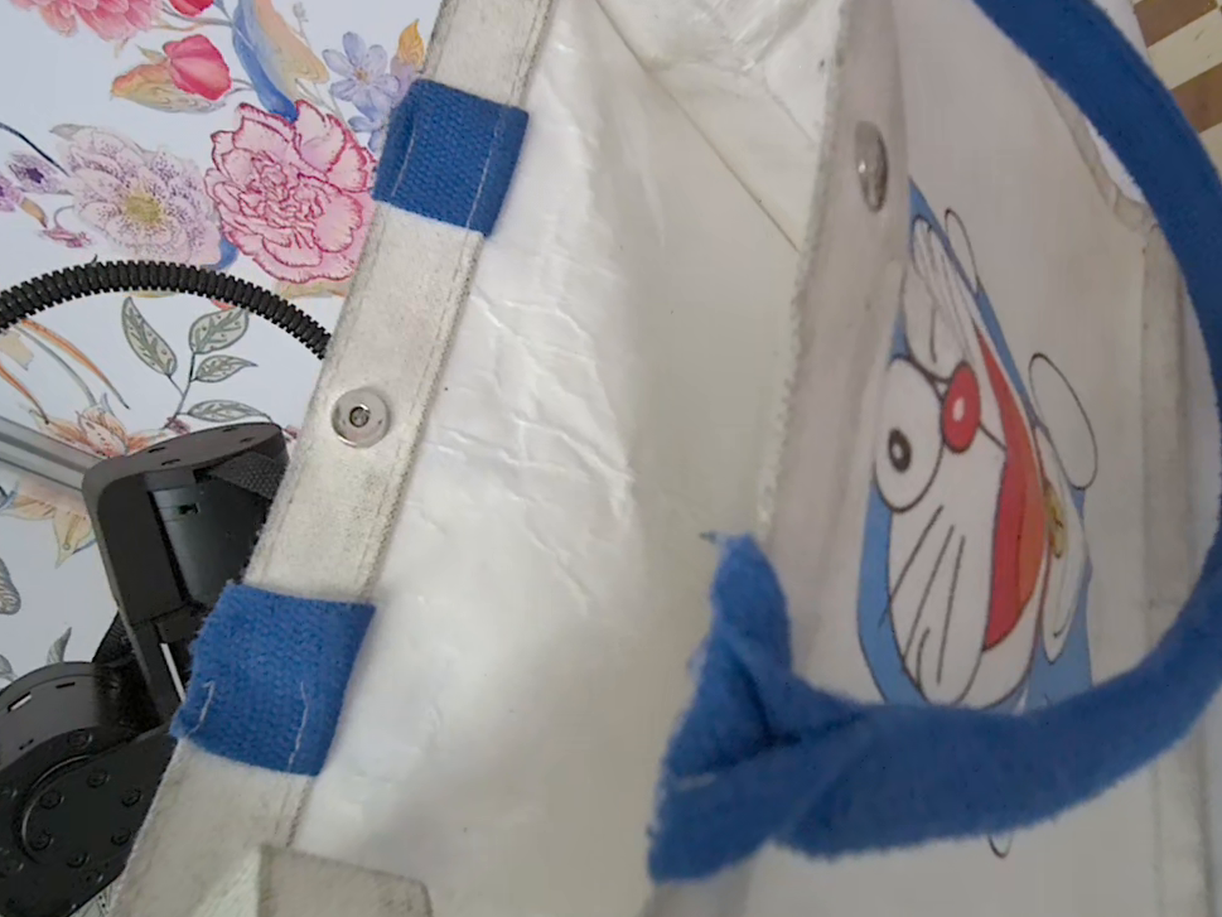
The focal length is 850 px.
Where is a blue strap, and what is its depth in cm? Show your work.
Pixel: (450, 153)
Edge pixels: (386, 136), (513, 174)
Size in pixels = √((513 - 386)² + (174 - 136)²) = 133 px
Actual size ≈ 3.7 cm
Distance from the camera = focal length × actual size / size in pixels = 850 × 3.7 / 133 = 23.6 cm
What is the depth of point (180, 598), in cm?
29.0
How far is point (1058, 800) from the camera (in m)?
0.118
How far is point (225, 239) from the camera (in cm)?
65.7
